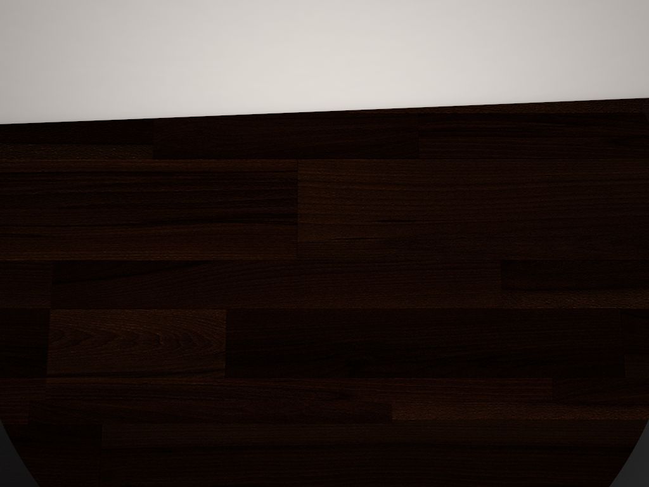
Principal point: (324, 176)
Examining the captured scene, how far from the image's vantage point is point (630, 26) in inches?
9.6

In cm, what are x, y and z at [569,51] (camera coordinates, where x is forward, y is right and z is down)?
(27, 12, -6)

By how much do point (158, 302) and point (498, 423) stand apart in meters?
0.30

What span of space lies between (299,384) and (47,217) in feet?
0.84

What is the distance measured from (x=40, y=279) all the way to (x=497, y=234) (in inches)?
15.2

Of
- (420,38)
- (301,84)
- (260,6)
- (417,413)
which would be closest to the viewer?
(260,6)

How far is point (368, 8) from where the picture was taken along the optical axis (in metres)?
0.21

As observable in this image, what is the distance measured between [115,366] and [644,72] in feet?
1.44

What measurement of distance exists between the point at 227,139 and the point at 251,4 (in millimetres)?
285

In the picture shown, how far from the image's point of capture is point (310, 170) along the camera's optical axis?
481 mm

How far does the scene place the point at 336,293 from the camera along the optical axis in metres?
0.47

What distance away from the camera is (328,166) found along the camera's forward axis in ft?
1.58

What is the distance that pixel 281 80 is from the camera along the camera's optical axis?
302 mm

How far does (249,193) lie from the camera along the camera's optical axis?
1.57 ft

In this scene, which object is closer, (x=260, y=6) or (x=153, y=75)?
(x=260, y=6)

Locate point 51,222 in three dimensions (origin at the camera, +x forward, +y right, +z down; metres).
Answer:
(0.48, -0.23, 0.04)

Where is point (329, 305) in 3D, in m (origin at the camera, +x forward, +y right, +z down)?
(0.47, 0.00, 0.11)

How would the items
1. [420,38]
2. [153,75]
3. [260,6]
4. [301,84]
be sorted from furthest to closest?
1. [301,84]
2. [153,75]
3. [420,38]
4. [260,6]

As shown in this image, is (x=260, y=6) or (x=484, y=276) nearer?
(x=260, y=6)

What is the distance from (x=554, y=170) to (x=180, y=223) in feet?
1.06

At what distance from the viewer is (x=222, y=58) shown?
0.86 ft

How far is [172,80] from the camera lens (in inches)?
11.5

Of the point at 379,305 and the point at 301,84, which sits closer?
the point at 301,84
